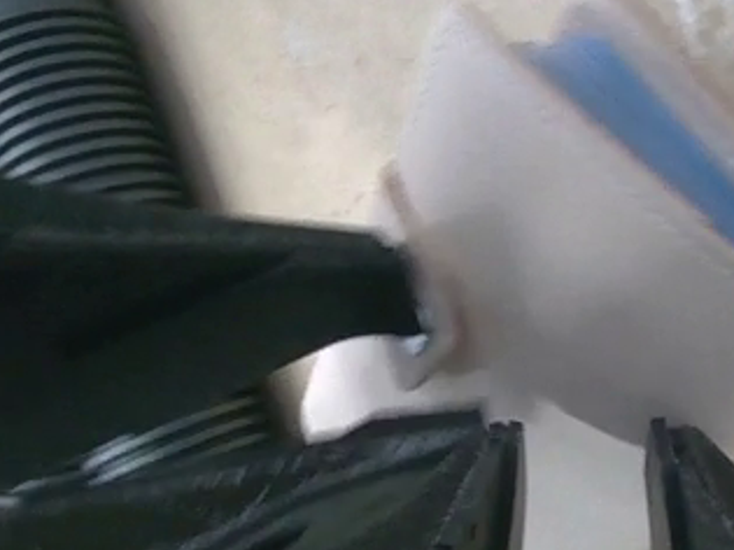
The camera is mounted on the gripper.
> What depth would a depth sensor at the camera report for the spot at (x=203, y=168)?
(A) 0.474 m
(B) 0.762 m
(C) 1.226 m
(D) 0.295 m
D
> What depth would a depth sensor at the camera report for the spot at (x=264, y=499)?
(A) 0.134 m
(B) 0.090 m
A
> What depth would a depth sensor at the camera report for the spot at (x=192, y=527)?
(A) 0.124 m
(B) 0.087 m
A
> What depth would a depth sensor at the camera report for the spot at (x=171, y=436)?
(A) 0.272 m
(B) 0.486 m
A
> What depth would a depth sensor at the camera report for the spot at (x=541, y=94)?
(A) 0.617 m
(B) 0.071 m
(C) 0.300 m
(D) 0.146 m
D
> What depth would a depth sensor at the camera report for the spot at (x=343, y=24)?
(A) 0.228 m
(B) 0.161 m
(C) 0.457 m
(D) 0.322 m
A
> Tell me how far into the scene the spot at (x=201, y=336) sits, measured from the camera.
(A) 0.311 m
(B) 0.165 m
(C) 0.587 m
B
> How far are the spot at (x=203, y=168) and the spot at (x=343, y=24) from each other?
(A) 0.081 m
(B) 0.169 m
A
